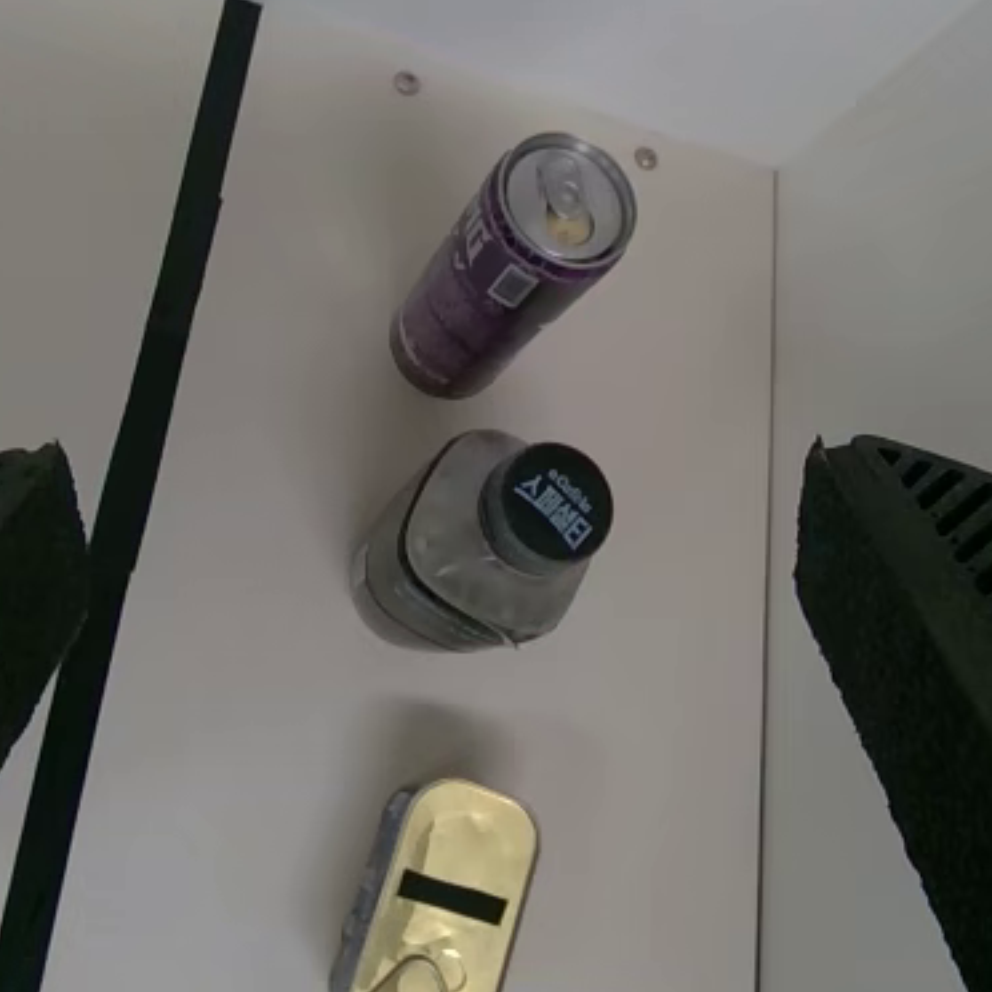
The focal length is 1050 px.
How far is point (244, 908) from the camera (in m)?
0.406
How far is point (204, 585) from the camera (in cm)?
43.7
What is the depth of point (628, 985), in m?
0.449
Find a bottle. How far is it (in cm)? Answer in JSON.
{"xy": [476, 558], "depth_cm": 33.9}
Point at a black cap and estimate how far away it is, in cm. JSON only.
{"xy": [553, 500], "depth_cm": 32.4}
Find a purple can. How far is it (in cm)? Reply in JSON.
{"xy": [548, 225], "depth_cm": 37.3}
